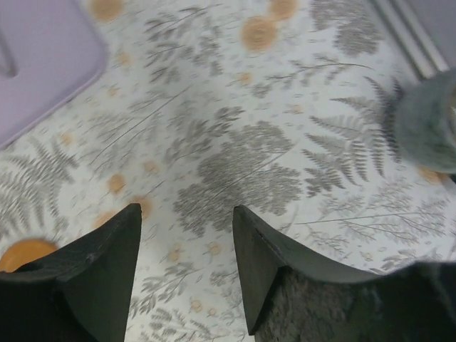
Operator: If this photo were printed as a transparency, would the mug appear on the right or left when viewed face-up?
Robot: right
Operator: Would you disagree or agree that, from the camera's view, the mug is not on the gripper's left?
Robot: agree
